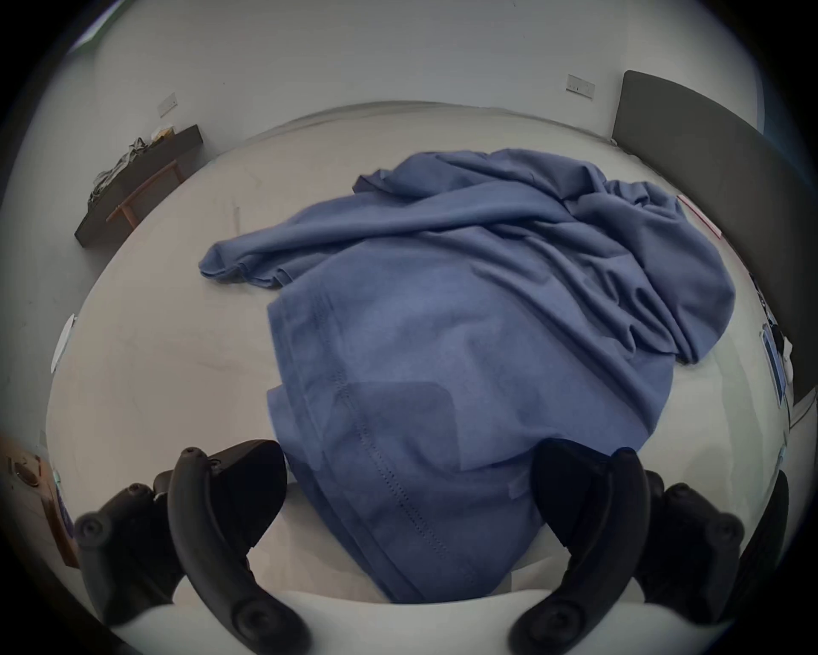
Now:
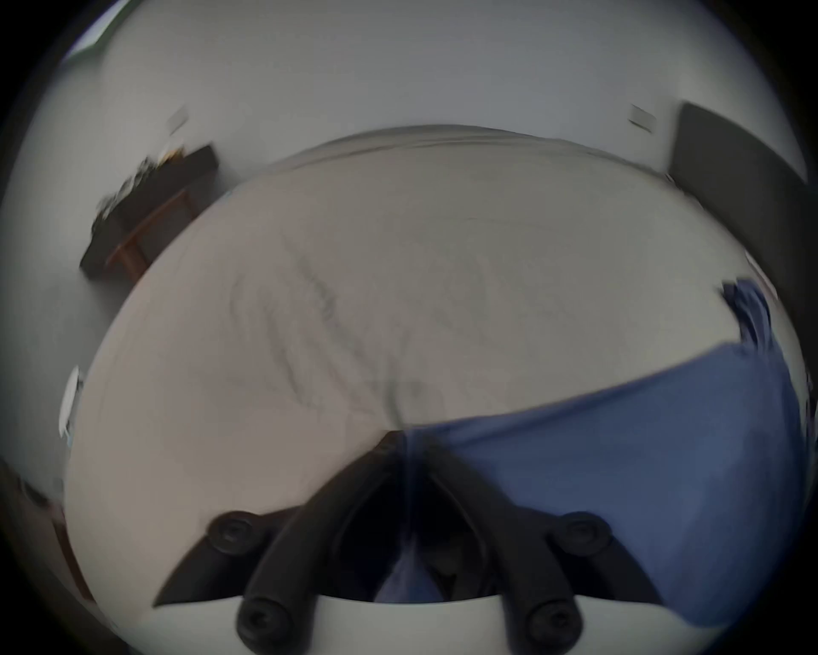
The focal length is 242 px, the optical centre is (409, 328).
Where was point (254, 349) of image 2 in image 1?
[222, 205]
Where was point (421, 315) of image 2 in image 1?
[299, 177]
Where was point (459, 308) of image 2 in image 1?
[317, 172]
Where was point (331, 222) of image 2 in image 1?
[276, 159]
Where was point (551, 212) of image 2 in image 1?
[414, 137]
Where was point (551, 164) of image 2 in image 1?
[458, 119]
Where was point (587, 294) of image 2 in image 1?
[396, 159]
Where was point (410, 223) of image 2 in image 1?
[317, 152]
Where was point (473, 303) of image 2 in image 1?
[325, 170]
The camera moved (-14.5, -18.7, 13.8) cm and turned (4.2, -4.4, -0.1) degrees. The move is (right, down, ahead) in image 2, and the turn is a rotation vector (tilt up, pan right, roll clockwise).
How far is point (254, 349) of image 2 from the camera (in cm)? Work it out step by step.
Match in image 1: (222, 205)
Lens distortion: too large to triangulate
Depth by eye ≈ 16.9 cm
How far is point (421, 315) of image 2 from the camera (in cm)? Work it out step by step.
Match in image 1: (299, 177)
Lens distortion: too large to triangulate
Depth by eye ≈ 17.1 cm
